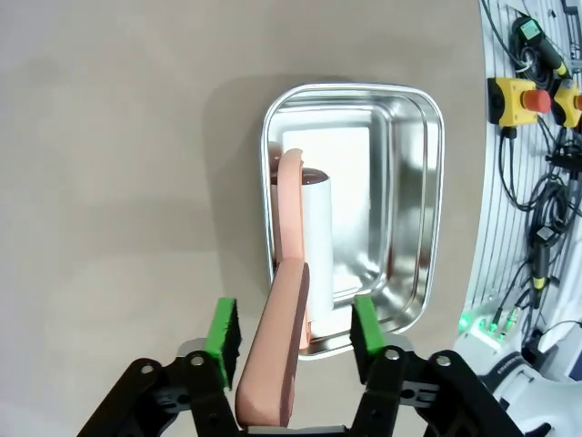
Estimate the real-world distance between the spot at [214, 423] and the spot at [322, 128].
21 centimetres
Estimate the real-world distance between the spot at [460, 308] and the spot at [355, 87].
30 centimetres
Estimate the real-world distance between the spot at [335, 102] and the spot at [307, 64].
3 centimetres
